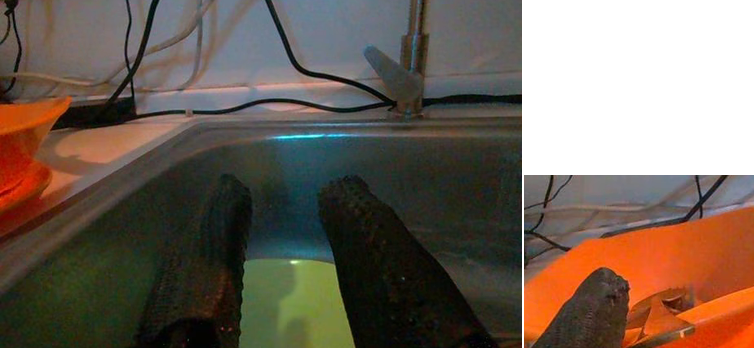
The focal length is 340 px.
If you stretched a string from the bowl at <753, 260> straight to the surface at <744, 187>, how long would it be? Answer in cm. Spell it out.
twenty-five centimetres
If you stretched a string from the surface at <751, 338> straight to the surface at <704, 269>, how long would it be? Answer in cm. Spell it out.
eight centimetres
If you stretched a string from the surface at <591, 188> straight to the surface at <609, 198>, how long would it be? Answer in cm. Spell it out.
three centimetres
